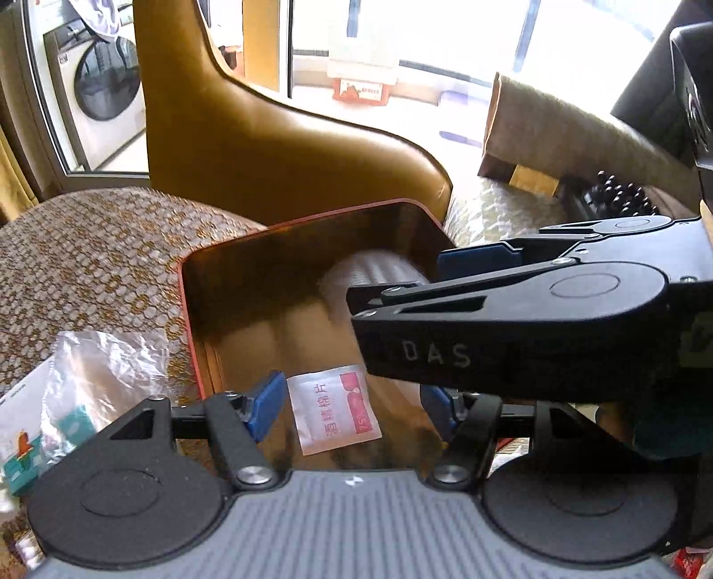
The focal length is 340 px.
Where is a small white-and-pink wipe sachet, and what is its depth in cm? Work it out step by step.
Position in the image: (334, 408)
Edge pixels: (294, 417), (369, 399)
Apparent size = √((369 − 294)² + (417 − 399)²) = 77 px
Actual size ≈ 4.5 cm
Distance from the camera = focal length × actual size ÷ apparent size = 340 × 4.5 ÷ 77 = 19.9 cm
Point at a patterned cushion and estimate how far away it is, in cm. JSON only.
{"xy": [89, 258], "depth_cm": 26.4}
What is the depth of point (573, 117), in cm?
39.0
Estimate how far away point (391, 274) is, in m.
0.227
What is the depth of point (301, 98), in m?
1.760
